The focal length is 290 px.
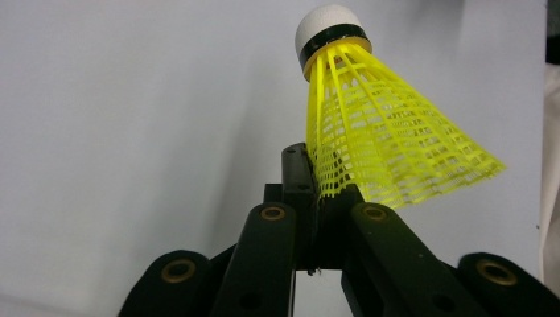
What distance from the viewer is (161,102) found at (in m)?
0.244

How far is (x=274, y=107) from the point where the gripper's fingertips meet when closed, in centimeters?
14.0

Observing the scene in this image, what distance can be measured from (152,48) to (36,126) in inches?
4.59

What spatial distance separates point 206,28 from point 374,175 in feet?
0.755

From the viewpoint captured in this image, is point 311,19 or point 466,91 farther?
point 466,91

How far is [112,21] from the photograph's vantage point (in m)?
0.260

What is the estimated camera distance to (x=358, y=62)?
94 millimetres

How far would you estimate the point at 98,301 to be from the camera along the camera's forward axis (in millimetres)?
211

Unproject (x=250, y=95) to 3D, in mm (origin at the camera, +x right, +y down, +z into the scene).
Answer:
(-26, -54, 246)

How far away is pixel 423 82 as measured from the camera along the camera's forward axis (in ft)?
0.816

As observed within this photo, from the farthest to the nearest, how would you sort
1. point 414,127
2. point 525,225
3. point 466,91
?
point 466,91, point 525,225, point 414,127

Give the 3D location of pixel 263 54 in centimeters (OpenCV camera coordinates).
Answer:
(-1.5, -9.2, 25.4)

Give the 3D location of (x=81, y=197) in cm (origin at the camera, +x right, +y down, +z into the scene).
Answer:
(-15.9, 3.1, 22.7)

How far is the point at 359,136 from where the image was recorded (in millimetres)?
90

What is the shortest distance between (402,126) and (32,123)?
290 millimetres

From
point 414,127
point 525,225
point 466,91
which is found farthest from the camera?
point 466,91

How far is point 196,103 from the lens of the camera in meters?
0.244

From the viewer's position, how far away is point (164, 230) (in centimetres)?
22.2

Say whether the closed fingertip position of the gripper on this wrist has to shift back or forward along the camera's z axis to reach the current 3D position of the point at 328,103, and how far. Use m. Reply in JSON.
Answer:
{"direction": "back", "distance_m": 0.019}

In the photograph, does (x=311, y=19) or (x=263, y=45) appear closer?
(x=311, y=19)

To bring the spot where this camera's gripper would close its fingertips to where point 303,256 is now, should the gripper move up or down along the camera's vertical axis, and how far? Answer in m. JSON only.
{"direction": "down", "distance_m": 0.021}

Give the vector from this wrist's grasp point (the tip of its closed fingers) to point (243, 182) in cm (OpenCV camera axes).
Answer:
(-3.9, 1.2, 11.7)

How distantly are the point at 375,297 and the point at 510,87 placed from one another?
0.896 feet

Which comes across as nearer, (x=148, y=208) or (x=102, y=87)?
(x=148, y=208)

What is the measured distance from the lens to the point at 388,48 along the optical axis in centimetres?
25.6

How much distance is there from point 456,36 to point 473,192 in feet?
0.462

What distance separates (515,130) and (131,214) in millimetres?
323
